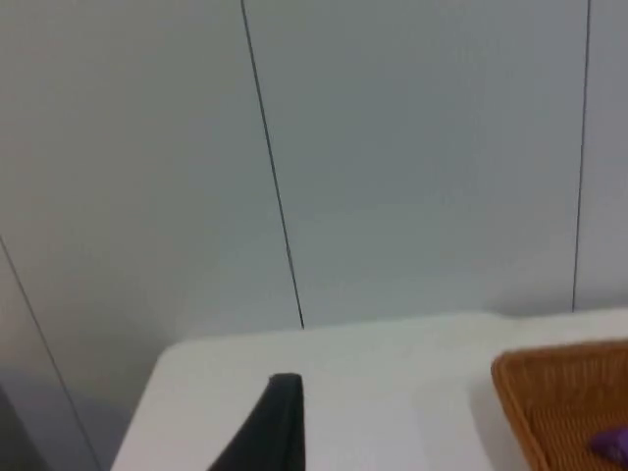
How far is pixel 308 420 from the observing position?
73.3cm

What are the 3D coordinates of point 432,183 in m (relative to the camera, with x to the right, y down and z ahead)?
(0.154, -0.084, 0.812)

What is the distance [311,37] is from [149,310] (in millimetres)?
455

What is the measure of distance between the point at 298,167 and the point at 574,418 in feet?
1.461

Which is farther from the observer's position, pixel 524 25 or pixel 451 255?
pixel 451 255

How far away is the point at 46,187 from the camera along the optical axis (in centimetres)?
80.3

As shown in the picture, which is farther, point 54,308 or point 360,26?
point 54,308

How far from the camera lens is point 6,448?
3.320ft

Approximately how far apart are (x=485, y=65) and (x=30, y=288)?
0.690 m

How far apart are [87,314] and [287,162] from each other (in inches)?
14.95

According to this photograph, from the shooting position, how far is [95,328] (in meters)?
0.905

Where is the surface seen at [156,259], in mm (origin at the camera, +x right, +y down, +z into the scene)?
(-229, 19, 855)

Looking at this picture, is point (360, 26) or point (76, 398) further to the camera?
point (76, 398)

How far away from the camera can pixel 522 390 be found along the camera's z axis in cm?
69.2

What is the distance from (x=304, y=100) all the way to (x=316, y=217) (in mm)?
162

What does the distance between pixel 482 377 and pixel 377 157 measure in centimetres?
31.3

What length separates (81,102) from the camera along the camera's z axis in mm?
752

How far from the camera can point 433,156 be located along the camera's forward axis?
794mm

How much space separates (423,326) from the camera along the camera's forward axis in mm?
888

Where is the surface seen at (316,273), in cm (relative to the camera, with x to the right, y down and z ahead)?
(-0.2, 3.9, 87.3)

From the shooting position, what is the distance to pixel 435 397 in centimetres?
74.3
